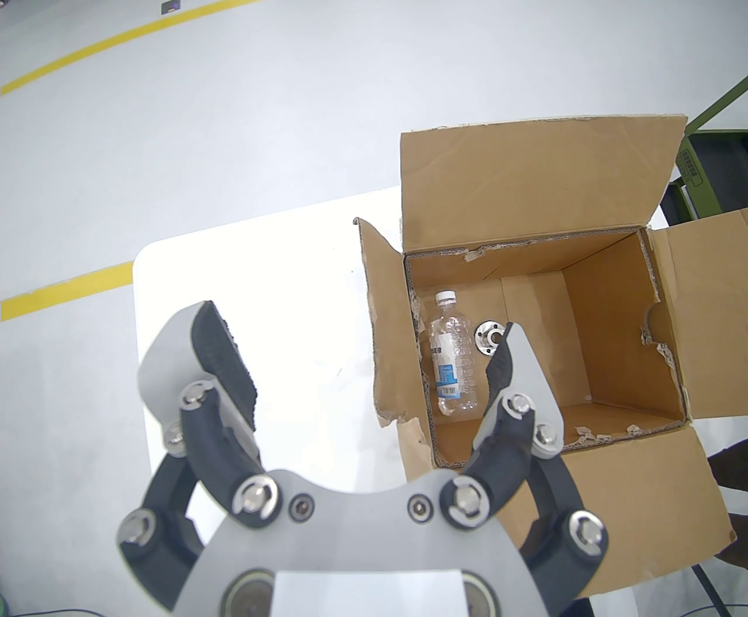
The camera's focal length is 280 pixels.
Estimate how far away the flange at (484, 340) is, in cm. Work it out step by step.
True span ≈ 5.6 cm
Opposite edges: (480, 352), (493, 321)
Apparent span = √((493 - 480)² + (352 - 321)²) = 34 px
Distance = focal length × true span / apparent span = 280 × 5.6 / 34 = 46.1 cm
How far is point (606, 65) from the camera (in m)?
1.285
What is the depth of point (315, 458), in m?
0.435
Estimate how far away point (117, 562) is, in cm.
95.3
